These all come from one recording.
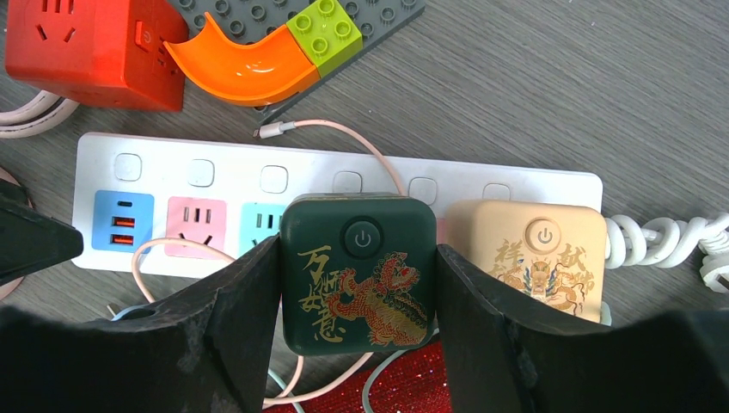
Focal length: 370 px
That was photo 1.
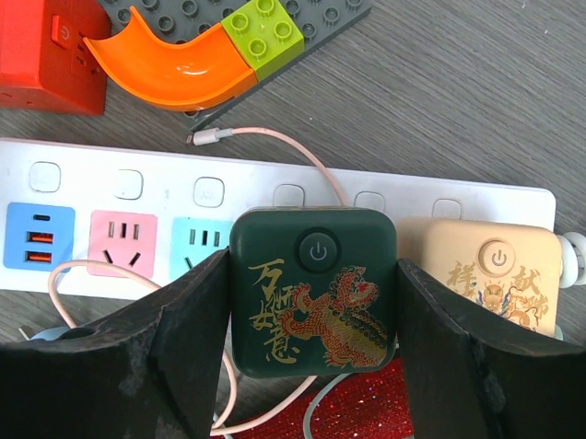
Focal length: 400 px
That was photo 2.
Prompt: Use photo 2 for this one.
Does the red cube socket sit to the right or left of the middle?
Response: left

